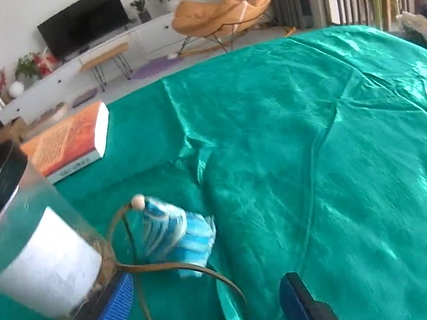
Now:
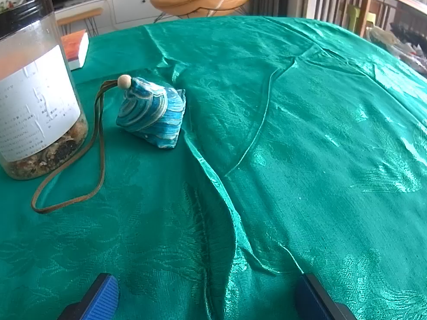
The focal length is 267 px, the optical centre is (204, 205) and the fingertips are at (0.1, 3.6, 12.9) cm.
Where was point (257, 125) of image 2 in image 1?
[300, 249]
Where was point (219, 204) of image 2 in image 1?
out of view
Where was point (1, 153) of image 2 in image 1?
[37, 312]
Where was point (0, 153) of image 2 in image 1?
[36, 311]
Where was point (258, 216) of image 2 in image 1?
out of view
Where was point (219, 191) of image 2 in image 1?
out of view
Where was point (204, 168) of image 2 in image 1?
out of view
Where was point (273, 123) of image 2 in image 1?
[319, 238]
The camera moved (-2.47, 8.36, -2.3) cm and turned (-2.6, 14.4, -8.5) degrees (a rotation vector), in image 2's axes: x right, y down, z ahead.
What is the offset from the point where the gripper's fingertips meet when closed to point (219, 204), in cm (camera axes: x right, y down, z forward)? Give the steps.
Match in image 1: out of view, so can't triangulate
Estimated depth ≈ 13.5 cm
Right of the camera = (x - centre x) · depth / focal length = (219 - 204) · 13.5 / 267 = 0.8 cm
Down from the camera = (y - centre y) · depth / focal length = (204 - 205) · 13.5 / 267 = -0.1 cm
From the fingertips = (right, down, depth) - fingertips = (0.8, -0.1, 13.5) - (0.1, 3.6, 12.9) = (0.7, -3.7, 0.6) cm
Would closing now pinch that exact spot? no
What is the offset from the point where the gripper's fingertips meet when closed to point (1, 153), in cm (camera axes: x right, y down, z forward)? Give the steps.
Match in image 1: (37, 312)
Lens distortion: too large to triangulate
Estimated depth ≈ 14.1 cm
Right of the camera ≈ -13.8 cm
Down from the camera ≈ -3.6 cm
From the fingertips = (right, down, depth) - fingertips = (-13.8, -3.6, 14.1) - (0.1, 3.6, 12.9) = (-13.9, -7.2, 1.2) cm
Would closing now pinch that exact spot? no
